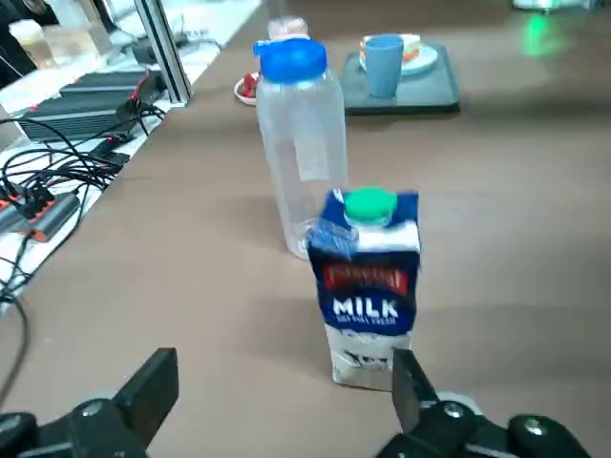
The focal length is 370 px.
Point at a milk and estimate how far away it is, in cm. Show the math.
Position in the image: (368, 295)
Opposite edges: (316, 289), (416, 289)
Apparent span = 416 - 316 = 100 px
True span ≈ 7.0 cm
Distance from the camera = focal length × true span / apparent span = 370 × 7.0 / 100 = 25.9 cm
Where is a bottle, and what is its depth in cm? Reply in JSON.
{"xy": [303, 152], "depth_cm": 38.2}
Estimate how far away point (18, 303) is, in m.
0.493
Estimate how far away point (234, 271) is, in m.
0.489
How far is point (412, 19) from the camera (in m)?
1.174
